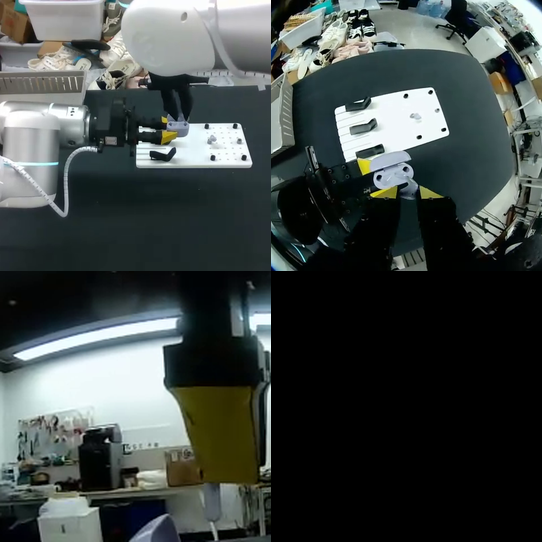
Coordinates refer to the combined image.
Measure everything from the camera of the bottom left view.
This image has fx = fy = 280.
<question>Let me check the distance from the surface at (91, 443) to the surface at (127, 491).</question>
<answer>0.65 m</answer>
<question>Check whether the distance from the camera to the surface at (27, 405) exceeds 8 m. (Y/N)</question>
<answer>N</answer>
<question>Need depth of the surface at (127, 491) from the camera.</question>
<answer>2.55 m</answer>
